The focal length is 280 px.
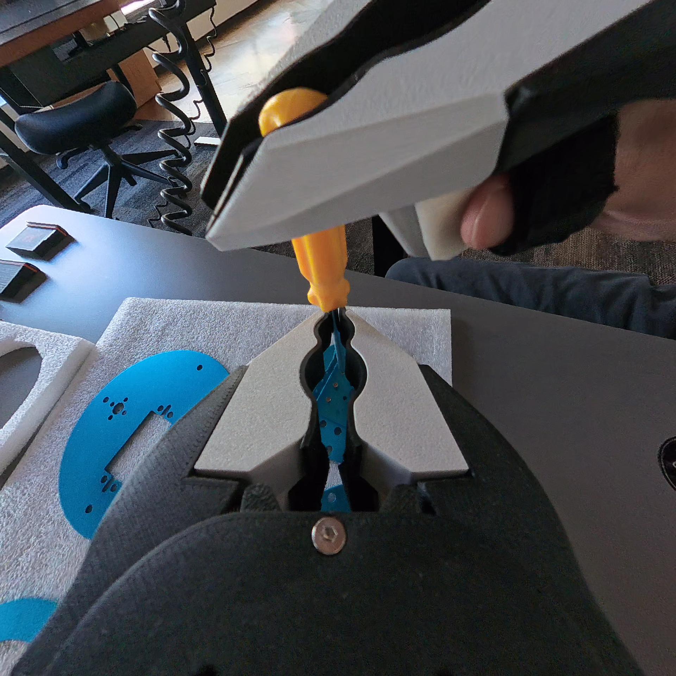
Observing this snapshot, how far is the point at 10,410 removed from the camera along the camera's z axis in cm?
22.0

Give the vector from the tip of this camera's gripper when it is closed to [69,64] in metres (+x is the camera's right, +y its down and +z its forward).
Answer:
(-0.824, -0.827, 0.720)

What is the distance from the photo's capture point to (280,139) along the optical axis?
57 mm

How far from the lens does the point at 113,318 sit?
249 mm

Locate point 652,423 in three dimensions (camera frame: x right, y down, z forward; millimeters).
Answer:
(166, 45, 150)

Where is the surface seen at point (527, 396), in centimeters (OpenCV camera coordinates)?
(11.2, 3.4, 16.7)

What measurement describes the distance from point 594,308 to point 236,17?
17.777 ft

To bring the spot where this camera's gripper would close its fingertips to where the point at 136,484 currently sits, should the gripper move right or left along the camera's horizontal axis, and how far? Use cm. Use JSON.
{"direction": "left", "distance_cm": 4.4}

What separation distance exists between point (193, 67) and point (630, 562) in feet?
7.245

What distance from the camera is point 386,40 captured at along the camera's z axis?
0.069 metres

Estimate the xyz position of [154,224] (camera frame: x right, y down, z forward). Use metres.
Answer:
(-1.008, -0.624, 1.559)

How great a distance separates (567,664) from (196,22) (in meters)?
4.772

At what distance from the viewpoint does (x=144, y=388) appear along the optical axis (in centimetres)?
20.5

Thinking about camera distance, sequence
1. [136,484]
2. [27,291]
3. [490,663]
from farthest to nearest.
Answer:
[27,291] → [136,484] → [490,663]

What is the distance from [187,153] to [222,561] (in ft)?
1.700

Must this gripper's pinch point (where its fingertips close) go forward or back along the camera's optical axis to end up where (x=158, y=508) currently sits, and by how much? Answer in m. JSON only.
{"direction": "back", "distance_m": 0.095}

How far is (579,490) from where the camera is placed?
14.0cm

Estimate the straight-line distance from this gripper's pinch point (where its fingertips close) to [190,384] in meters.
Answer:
0.124

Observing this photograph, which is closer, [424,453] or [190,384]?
[424,453]

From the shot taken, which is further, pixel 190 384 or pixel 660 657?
pixel 190 384

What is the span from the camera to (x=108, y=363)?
223 millimetres

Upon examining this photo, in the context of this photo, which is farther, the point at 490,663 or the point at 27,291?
the point at 27,291

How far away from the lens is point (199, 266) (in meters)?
0.272

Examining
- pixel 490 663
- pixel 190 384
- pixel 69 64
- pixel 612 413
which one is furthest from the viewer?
pixel 69 64

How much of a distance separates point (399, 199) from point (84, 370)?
0.274 metres

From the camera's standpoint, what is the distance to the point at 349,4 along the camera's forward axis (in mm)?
67

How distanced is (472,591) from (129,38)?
1614 millimetres
